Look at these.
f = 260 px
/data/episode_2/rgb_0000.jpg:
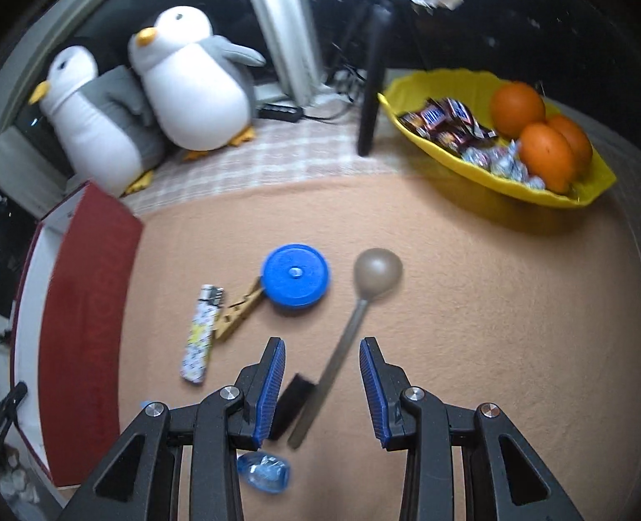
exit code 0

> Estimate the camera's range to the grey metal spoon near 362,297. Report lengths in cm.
I'd estimate 18.4 cm.
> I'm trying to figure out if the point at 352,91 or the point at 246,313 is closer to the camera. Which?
The point at 246,313 is the nearer one.
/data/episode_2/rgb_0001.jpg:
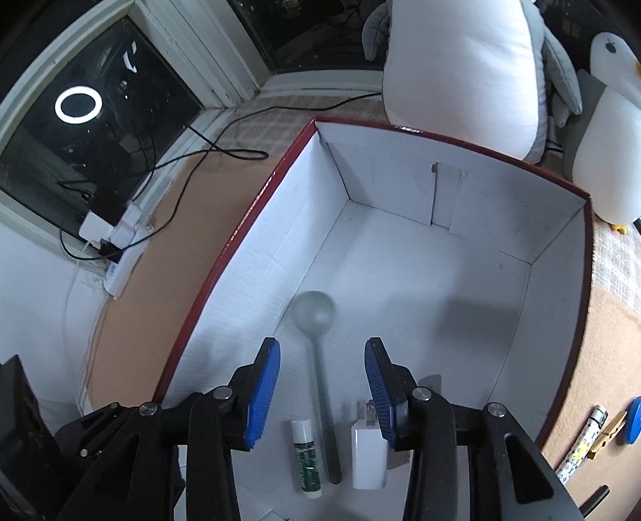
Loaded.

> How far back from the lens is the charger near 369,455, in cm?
Estimated at 12.6 cm.
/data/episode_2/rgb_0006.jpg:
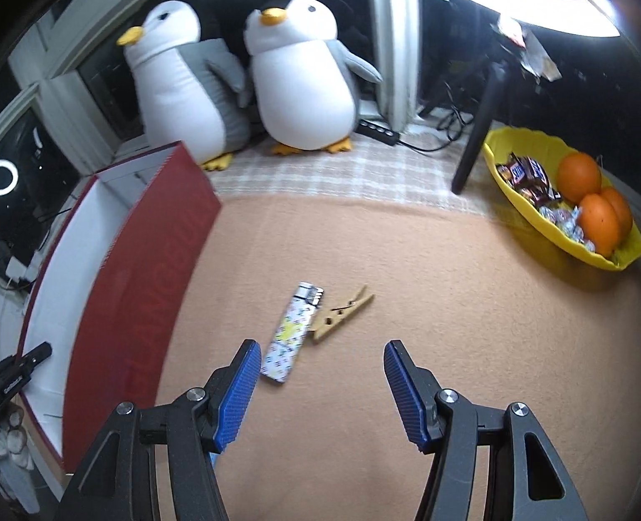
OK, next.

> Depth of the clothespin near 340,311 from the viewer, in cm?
Close to 19.4 cm.
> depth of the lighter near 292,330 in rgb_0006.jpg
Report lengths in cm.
Roughly 19.2 cm.
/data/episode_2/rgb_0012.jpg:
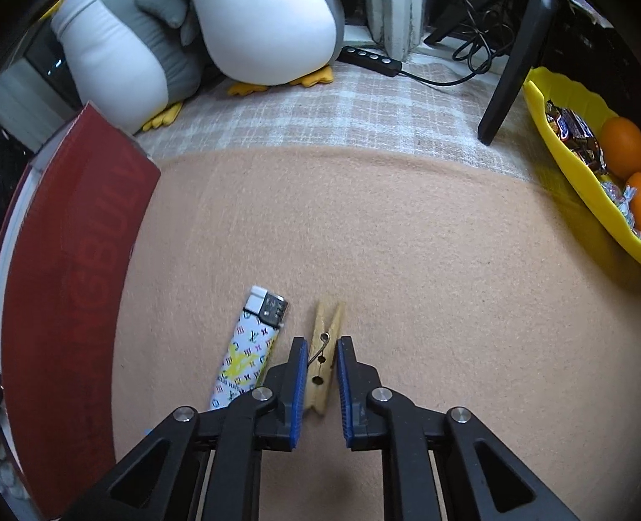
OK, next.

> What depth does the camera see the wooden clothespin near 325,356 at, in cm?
Maybe 12.0 cm.
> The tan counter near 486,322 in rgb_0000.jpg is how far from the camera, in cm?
About 16.0 cm from the camera.
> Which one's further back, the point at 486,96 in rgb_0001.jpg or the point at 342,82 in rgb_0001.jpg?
I'd go with the point at 342,82 in rgb_0001.jpg.
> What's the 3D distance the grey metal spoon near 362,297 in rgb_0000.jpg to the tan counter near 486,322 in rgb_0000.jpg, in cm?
About 10.0 cm, straight-line.
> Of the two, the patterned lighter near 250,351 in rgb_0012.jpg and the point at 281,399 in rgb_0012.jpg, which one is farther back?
The patterned lighter near 250,351 in rgb_0012.jpg is farther.
